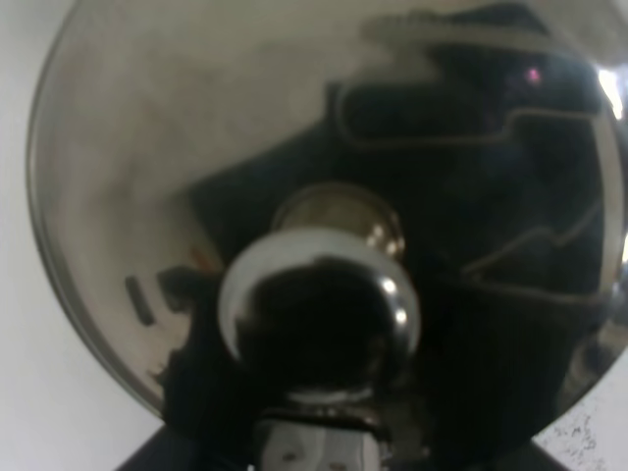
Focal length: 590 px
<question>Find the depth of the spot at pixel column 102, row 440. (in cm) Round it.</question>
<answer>The spot at pixel column 102, row 440 sits about 20 centimeters away.</answer>
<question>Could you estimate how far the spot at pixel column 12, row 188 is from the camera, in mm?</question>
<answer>170 millimeters.</answer>
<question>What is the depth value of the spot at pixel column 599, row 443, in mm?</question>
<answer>176 millimeters or so.</answer>
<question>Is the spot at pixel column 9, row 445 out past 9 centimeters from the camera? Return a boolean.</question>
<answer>true</answer>
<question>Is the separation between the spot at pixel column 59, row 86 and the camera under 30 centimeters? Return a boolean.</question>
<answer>true</answer>
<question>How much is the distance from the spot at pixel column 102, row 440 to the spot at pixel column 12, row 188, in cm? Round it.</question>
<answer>About 9 centimeters, straight-line.</answer>
